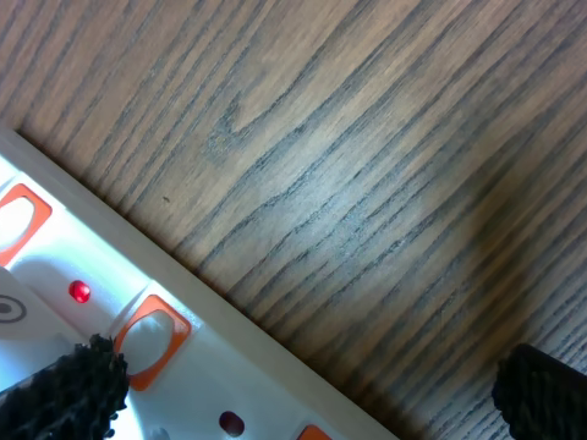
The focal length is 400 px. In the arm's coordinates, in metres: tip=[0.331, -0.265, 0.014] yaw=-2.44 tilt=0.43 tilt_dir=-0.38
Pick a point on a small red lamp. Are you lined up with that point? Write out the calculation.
Small red lamp: pixel (78, 291)
Spot straight below the gripper: (336, 332)
Error right in the image ≈ -0.068 m
Error up in the image ≈ 0.014 m
Image right, in the arm's axes = (cos(yaw), sin(yaw)) = (cos(-2.44), sin(-2.44)) = (-0.764, -0.645)
Image up, in the arm's axes = (-sin(yaw), cos(yaw)) = (0.645, -0.764)
Move = error right × image right + error up × image up = -0.068 × (-0.764, -0.645) + 0.014 × (0.645, -0.764) = (0.061, 0.033) m
New position = tip + move = (0.331, -0.265) + (0.061, 0.033) = (0.392, -0.232) m
Length of the move = √(0.061² + 0.033²) = 0.069 m
Lined up (within 0.02 m)? 0.069 ≥ 0.02, so no
